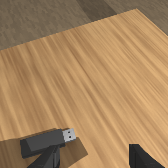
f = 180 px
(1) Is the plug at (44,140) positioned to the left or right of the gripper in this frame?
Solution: left
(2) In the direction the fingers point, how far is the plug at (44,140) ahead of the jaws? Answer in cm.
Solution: 4 centimetres
